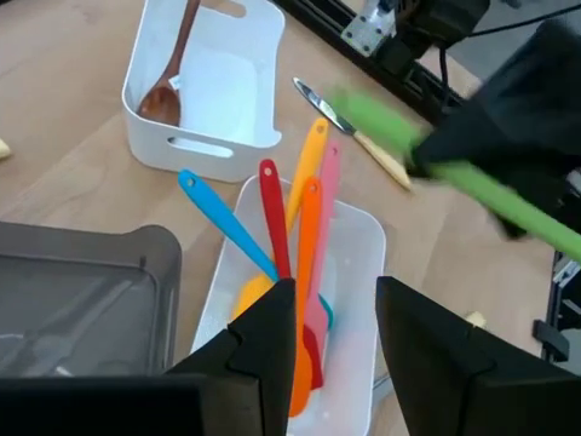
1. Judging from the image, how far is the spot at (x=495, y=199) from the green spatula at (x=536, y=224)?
1.9 centimeters
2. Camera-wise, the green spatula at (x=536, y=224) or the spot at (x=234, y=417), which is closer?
The spot at (x=234, y=417)
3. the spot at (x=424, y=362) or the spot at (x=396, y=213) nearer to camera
The spot at (x=424, y=362)
